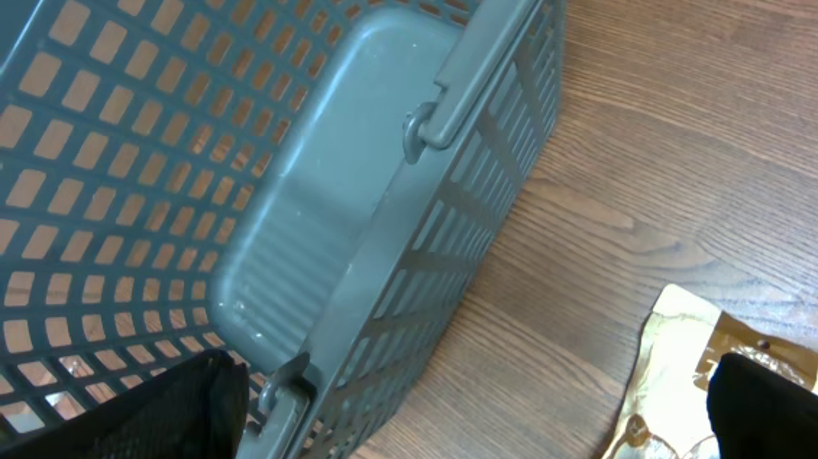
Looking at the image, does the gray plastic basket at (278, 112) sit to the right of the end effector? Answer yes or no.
no
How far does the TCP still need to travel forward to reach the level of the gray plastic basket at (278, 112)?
0.364 metres
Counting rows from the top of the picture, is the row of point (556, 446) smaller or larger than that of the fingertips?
larger
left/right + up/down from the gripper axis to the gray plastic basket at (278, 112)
left 0.175 metres; down 0.036 metres
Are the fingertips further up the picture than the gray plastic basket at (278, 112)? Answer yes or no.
no
